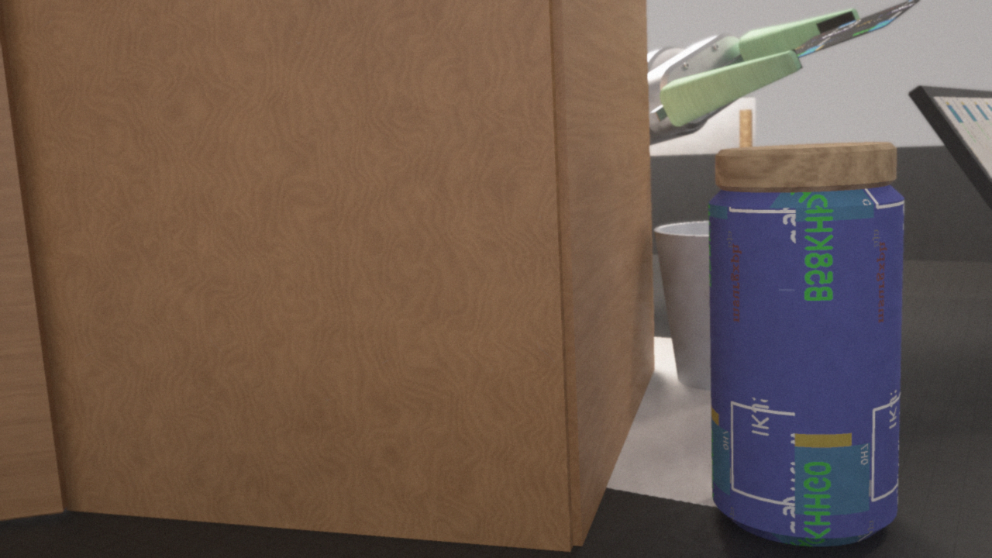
Operator: the depth at pixel (458, 248), in cm? Round it. Answer in JSON.
Robot: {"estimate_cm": 33}
Operator: Looking at this photo, what's the depth of the jar near (806, 339), in cm? Round it. Answer in JSON.
Robot: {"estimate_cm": 31}
Operator: Taking 100 cm as the threshold, is the card near (854, 29) beyond it from the camera? Answer in JSON.
Robot: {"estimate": false}
Operator: what depth is pixel (153, 32) at
Use cm. Round it. Answer in JSON.
Robot: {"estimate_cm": 35}
Operator: Compute the depth of pixel (647, 294) in camera coordinates. Use cm. Round it. Answer in JSON.
Robot: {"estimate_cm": 54}
Operator: the depth at pixel (452, 448), in cm? Round it. Answer in JSON.
Robot: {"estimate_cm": 34}
Operator: Let me know the depth of pixel (463, 95). Use cm. Round it. Answer in JSON.
Robot: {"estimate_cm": 32}
